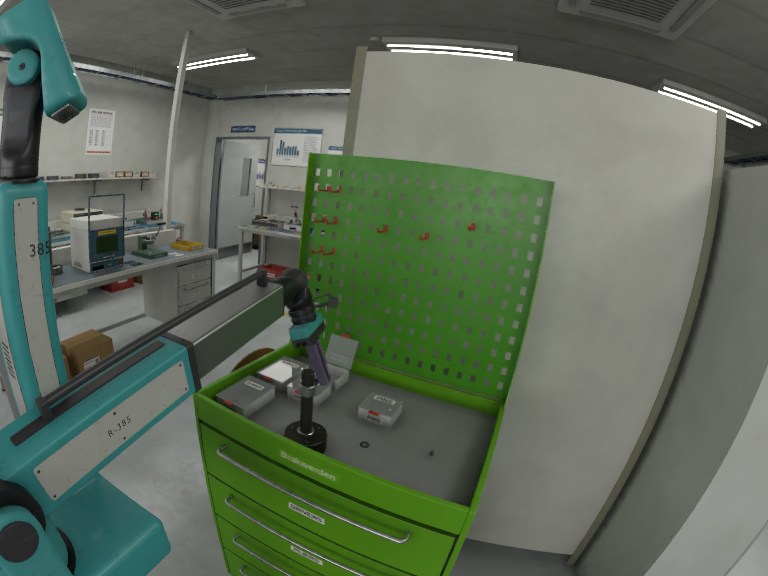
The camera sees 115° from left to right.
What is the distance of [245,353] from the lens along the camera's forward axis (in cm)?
314.8

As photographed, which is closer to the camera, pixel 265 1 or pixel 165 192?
pixel 265 1

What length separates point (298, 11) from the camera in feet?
8.35

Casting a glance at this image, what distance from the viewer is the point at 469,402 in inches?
42.78

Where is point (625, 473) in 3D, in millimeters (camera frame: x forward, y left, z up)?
(1176, -949, -729)

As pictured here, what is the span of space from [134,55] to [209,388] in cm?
464.1

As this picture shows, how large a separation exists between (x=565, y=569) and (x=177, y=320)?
6.238 ft

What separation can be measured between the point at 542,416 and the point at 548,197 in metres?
0.78

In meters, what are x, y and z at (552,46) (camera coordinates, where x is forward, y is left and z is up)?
(2.546, -1.406, 2.015)

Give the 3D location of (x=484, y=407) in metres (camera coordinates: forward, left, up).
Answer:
(1.071, -0.297, -0.353)

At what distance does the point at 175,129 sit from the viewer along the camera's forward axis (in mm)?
3095

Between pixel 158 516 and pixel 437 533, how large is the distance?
1480 mm

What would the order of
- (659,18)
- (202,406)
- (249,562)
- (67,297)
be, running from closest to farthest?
(202,406), (249,562), (659,18), (67,297)

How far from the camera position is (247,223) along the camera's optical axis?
22.366 ft

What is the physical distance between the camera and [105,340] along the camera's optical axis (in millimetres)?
2388

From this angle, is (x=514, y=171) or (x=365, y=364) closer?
(x=514, y=171)

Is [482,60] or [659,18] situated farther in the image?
[659,18]

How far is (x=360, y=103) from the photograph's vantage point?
3.908 feet

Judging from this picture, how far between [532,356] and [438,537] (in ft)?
2.39

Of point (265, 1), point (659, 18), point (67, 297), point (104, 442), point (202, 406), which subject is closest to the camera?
point (104, 442)

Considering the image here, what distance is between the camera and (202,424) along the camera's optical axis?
0.88m

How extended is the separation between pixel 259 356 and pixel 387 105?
931mm

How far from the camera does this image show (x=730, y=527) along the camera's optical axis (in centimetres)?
67.9
